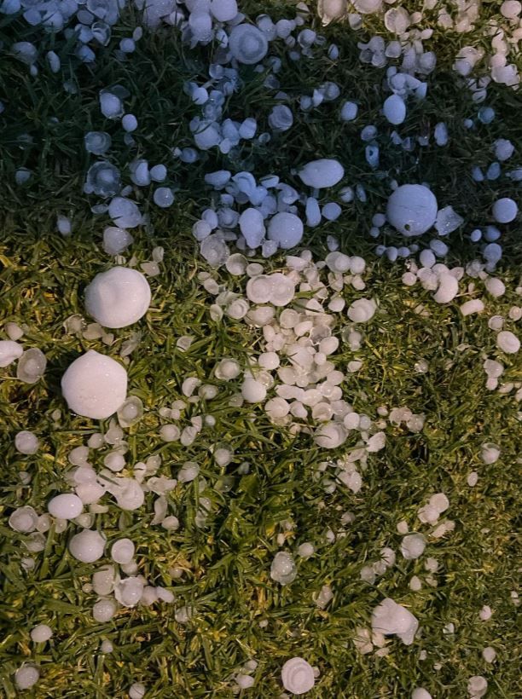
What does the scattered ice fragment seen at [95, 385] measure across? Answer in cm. 3.8cm
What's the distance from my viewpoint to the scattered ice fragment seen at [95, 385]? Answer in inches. 22.3in
